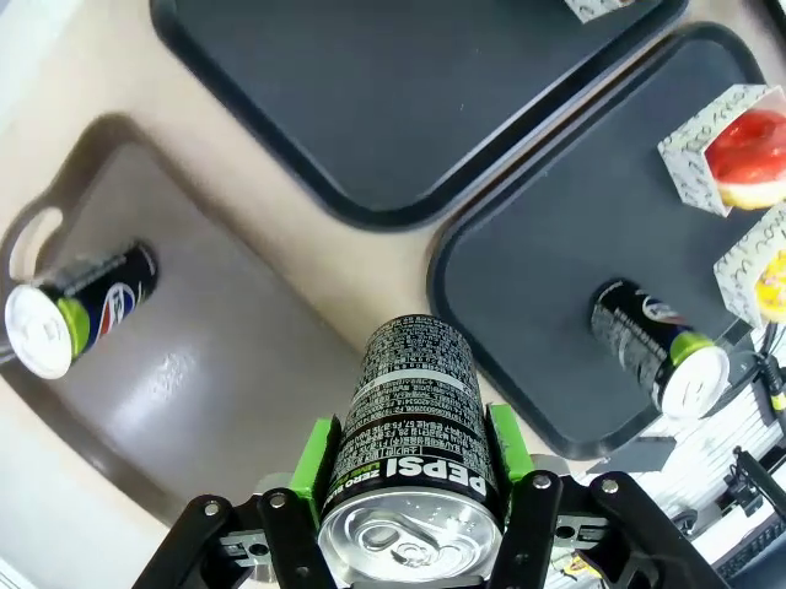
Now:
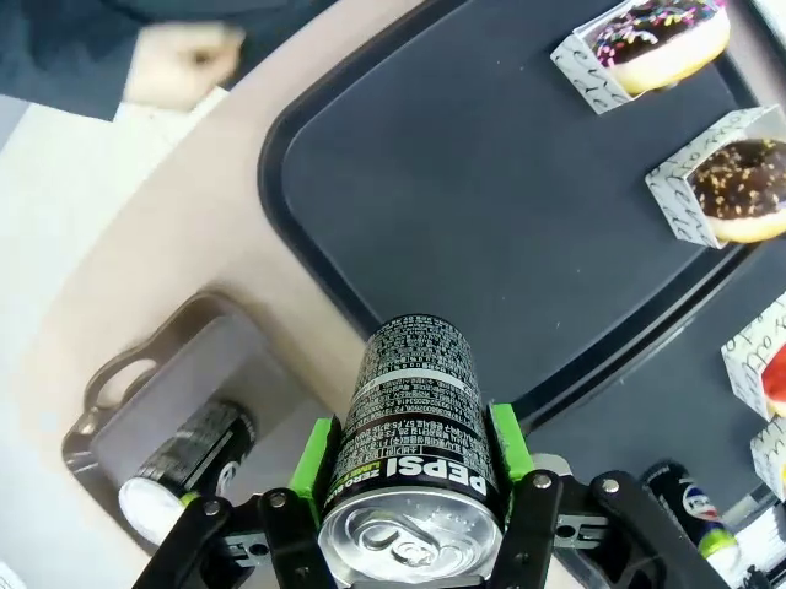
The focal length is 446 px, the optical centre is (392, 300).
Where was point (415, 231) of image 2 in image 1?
[302, 25]
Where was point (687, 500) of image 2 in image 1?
[647, 307]
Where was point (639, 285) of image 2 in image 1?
[549, 67]
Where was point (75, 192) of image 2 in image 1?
out of view
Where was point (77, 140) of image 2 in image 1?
[0, 24]
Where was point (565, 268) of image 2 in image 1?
[463, 48]
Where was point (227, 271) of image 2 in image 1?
[125, 99]
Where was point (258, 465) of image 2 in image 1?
[165, 311]
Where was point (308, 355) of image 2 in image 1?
[204, 169]
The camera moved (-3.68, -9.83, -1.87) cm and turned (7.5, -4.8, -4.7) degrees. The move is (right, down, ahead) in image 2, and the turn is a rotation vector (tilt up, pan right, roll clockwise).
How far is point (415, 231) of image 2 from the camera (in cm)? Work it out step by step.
In image 1: (302, 25)
Lens distortion: too large to triangulate
Depth by eye ≈ 28.0 cm
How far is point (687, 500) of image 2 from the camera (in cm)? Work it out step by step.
In image 1: (647, 307)
Lens distortion: too large to triangulate
Depth by eye ≈ 25.9 cm
